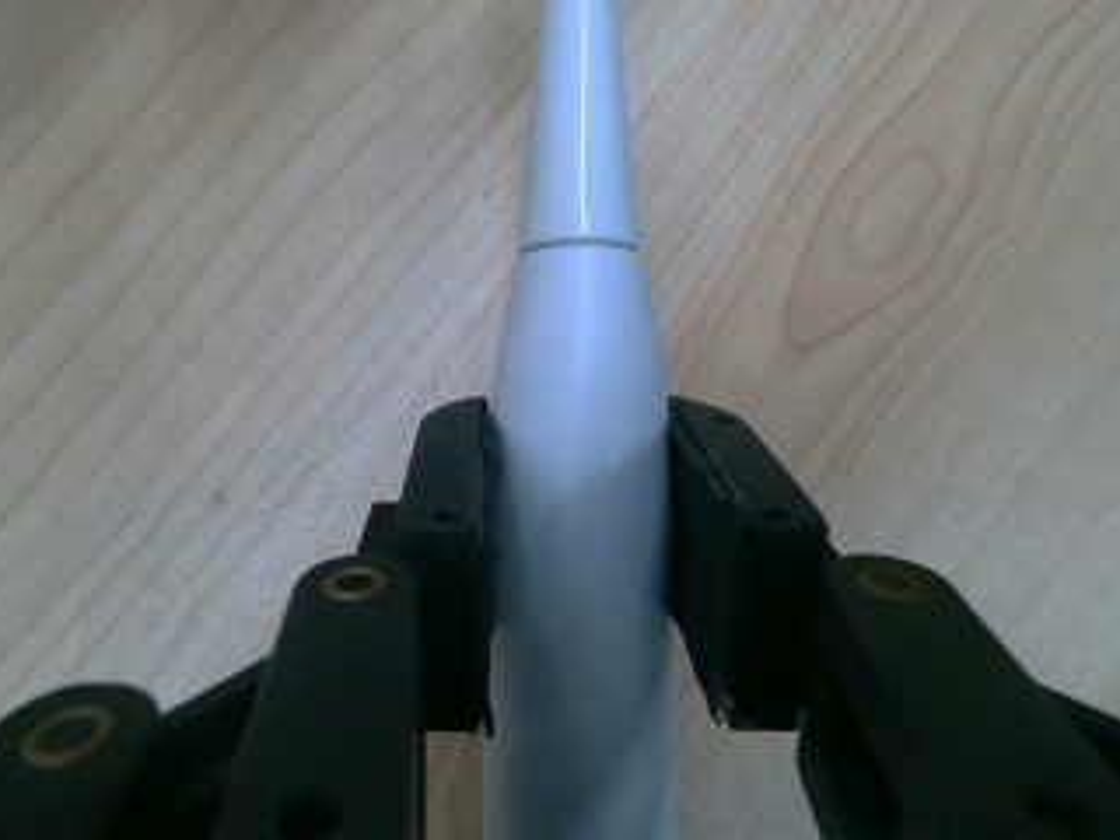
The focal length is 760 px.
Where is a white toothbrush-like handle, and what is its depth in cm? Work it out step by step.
Pixel: (579, 435)
Opposite edges: (495, 420), (666, 420)
Size in pixels = 666 - 495 = 171 px
True size: about 2.1 cm
Distance = focal length * true size / size in pixels = 760 * 2.1 / 171 = 9.3 cm
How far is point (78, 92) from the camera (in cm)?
13.6
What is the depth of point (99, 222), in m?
0.133
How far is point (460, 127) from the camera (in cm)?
13.6
